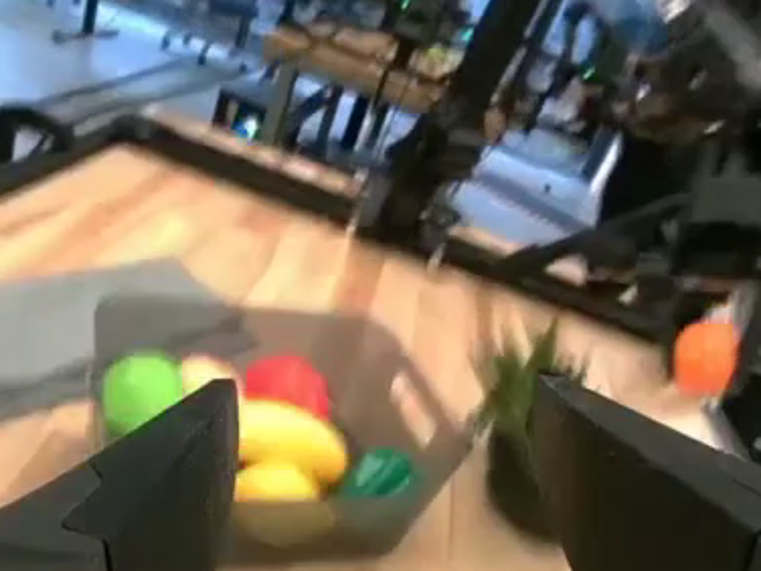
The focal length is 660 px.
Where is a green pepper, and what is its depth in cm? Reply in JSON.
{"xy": [381, 476], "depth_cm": 36.8}
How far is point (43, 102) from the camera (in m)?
3.325
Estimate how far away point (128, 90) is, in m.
3.876
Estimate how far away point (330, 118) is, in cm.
340.1
